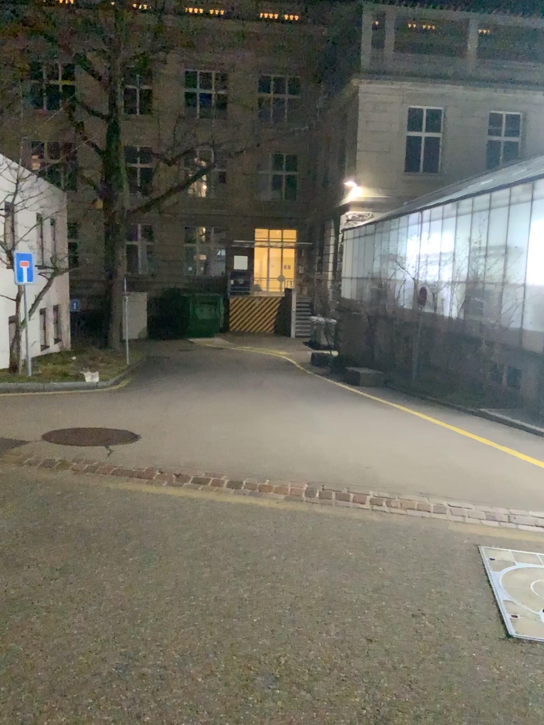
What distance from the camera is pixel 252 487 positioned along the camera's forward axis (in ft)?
16.1

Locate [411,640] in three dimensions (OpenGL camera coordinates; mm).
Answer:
(678, -1384, -2924)

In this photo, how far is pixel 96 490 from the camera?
183 inches

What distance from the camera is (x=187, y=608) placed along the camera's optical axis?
10.1ft

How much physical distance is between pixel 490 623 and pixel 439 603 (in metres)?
0.27

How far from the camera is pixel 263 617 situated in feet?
9.99

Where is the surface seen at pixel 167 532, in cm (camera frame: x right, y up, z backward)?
(-69, -118, -399)

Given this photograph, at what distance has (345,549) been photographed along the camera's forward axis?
3902mm

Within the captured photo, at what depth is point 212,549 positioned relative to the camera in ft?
12.4

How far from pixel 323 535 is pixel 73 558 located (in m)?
1.62

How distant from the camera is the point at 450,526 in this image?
4.34 m

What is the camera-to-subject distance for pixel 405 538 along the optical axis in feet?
13.5

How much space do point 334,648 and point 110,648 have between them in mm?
1025

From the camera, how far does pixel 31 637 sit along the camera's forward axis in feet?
9.04

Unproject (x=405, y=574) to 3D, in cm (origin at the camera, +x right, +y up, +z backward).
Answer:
(80, -131, -359)
